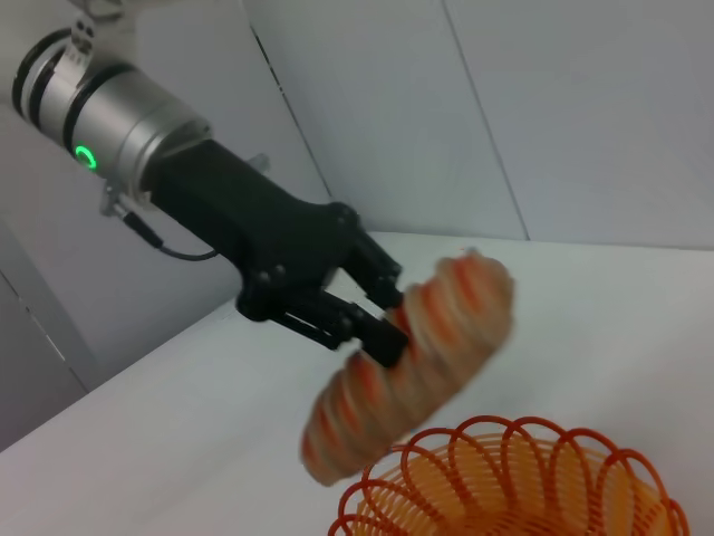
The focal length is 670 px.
In this image, the depth of the white wall panel located at column 580, row 101 is roughly fifty-seven centimetres.
Measured point to point, the surface at column 691, row 27 and the white wall panel located at column 580, row 101 are twelve centimetres apart.
Looking at the surface at column 347, row 297 and the surface at column 430, row 391, the one further back is the surface at column 347, row 297.
The surface at column 575, row 312 sits fifty-six centimetres from the camera.
Along the camera's viewing axis, the surface at column 691, row 27 is forty-six centimetres out.
The depth at the surface at column 73, row 316 is ninety-one centimetres.
In camera coordinates, the surface at column 452, row 174 has a depth of seventy-eight centimetres.
The range from the camera to the surface at column 172, row 379 is eighty-three centimetres.
